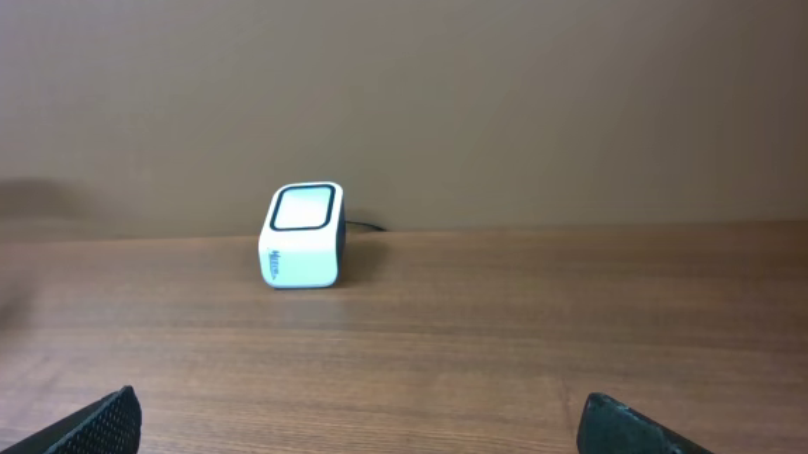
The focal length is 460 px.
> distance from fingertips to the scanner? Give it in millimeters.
Roughly 418 mm.
